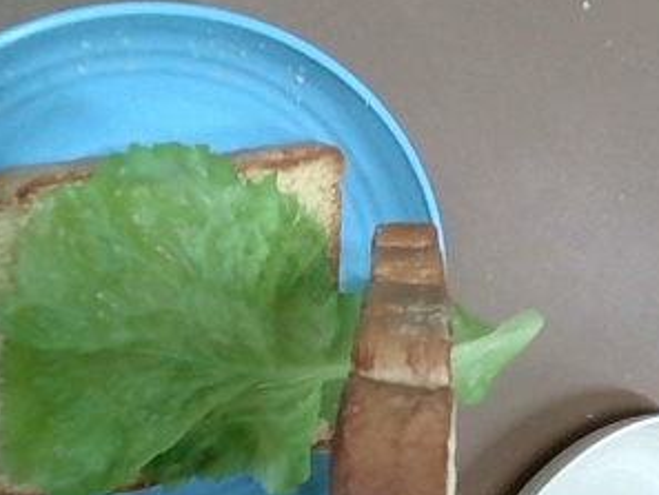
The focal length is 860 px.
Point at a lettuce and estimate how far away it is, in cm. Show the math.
Location: (174, 320)
Edges: (171, 145), (179, 482)
Apparent span = sqrt((179 - 171)^2 + (482 - 145)^2) = 337 px
Actual span: about 9.0 cm
Distance = focal length * actual span / apparent span = 860 * 9.0 / 337 = 23.0 cm
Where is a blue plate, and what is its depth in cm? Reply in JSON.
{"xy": [92, 81], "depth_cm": 25.5}
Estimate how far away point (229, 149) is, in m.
0.285
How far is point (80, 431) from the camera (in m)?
0.239
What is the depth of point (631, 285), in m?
0.424
